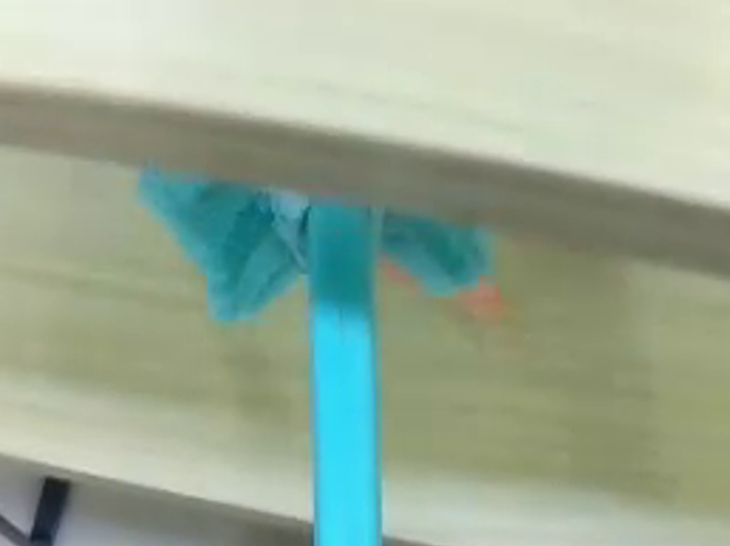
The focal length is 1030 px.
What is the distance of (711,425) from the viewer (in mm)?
263

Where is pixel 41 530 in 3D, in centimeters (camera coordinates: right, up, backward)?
(-14.0, -11.1, -42.3)

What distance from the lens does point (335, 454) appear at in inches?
5.48

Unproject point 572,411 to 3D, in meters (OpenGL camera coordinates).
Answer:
(0.055, -0.036, -0.269)

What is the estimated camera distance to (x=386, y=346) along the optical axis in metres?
0.28

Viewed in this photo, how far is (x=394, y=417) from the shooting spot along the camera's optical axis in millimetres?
271

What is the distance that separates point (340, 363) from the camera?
0.14m

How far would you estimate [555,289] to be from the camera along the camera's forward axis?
0.29m

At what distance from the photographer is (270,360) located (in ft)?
0.95

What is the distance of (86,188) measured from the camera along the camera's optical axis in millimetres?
311

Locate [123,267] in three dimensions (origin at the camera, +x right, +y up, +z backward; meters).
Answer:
(-0.072, 0.002, -0.301)

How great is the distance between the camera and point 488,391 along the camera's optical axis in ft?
0.90
